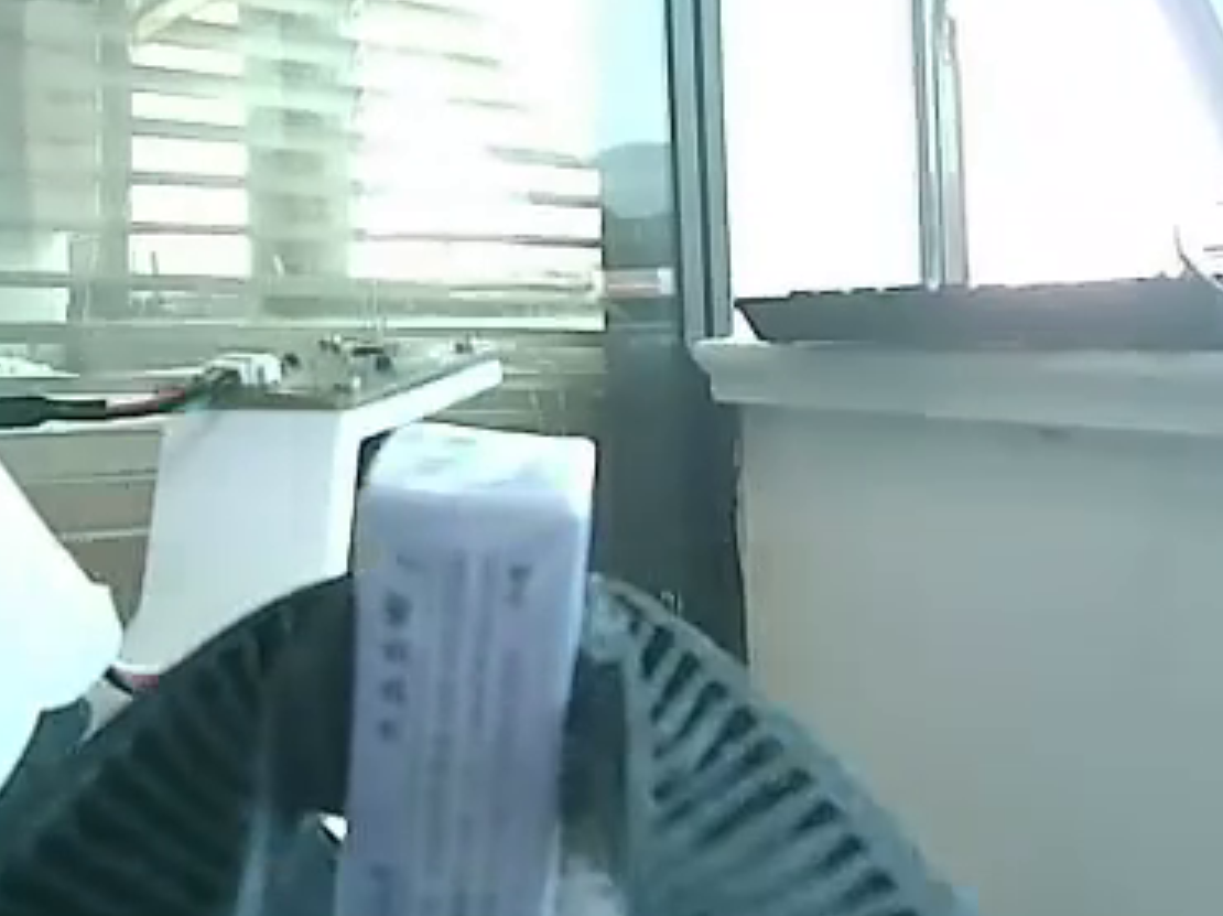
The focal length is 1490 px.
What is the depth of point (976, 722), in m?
0.658
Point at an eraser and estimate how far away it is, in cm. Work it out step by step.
Location: (454, 795)
Edge pixels: (347, 771), (558, 784)
Apparent size = √((558 − 347)² + (784 − 771)²) = 211 px
True size ≈ 1.6 cm
Distance from the camera = focal length × true size / apparent size = 1490 × 1.6 / 211 = 11.3 cm
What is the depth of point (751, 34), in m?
0.814
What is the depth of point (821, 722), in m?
0.750
